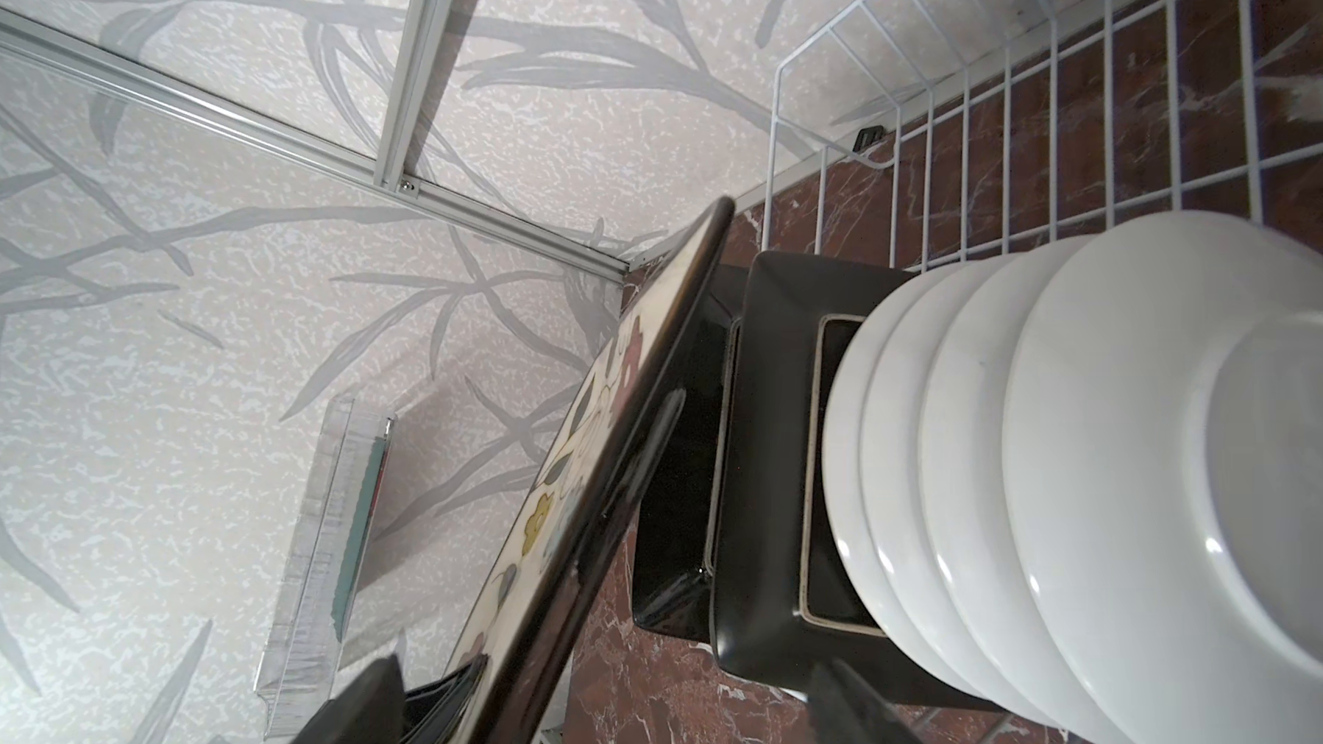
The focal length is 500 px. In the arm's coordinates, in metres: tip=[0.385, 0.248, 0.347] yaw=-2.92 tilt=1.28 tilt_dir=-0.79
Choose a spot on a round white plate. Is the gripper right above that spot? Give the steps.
Round white plate: at (1163, 398)
Going straight down, the gripper lands at: (1044, 674)
Offset right in the image ≈ 0.061 m
Offset up in the image ≈ 0.073 m
Image right, in the arm's axes = (cos(yaw), sin(yaw)) = (cos(-2.92), sin(-2.92)) = (-0.976, -0.220)
Image up, in the arm's axes = (-sin(yaw), cos(yaw)) = (0.220, -0.976)
Move = offset right × image right + offset up × image up = 0.061 × (-0.976, -0.220) + 0.073 × (0.220, -0.976) = (-0.043, -0.085) m
New position = tip + move = (0.385, 0.248) + (-0.043, -0.085) = (0.342, 0.163) m
Distance to move = √((-0.043)² + (-0.085)²) = 0.095 m
Lined up (within 0.02 m)? 0.095 ≥ 0.02, so no
